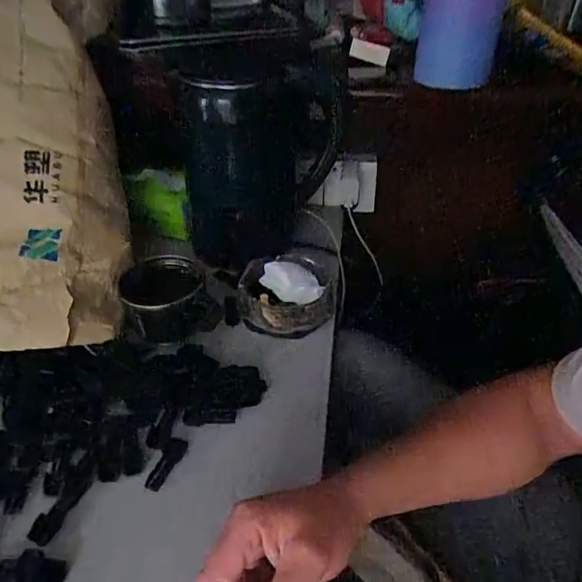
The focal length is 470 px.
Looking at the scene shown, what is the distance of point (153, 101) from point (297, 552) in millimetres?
750

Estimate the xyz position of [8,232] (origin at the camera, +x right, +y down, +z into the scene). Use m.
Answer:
(-0.327, -0.068, 0.548)

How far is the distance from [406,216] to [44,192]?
21.78 inches

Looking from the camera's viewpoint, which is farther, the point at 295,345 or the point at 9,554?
the point at 295,345

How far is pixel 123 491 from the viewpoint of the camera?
1.348 ft

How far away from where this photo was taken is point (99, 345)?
51.6 cm

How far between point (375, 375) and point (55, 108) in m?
0.487

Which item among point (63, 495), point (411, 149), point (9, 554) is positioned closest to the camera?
point (9, 554)

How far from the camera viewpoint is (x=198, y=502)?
415 mm

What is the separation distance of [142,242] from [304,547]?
0.546 metres

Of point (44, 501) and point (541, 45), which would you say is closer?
point (44, 501)

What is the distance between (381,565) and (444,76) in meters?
0.580

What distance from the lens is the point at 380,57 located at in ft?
2.151

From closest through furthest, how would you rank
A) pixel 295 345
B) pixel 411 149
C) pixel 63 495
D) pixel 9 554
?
pixel 9 554 < pixel 63 495 < pixel 295 345 < pixel 411 149

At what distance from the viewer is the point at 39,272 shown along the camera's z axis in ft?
1.778

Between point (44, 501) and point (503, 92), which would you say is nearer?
point (44, 501)

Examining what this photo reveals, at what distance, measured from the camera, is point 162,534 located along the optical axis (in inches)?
15.44

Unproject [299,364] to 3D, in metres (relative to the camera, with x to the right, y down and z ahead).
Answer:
(0.009, 0.081, 0.516)

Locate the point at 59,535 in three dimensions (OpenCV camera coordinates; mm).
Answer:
(-186, 197, 381)

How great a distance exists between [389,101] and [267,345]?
1.200 ft

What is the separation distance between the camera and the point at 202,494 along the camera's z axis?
42.0cm

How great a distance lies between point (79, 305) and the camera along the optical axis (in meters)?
0.543

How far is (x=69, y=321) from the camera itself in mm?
523
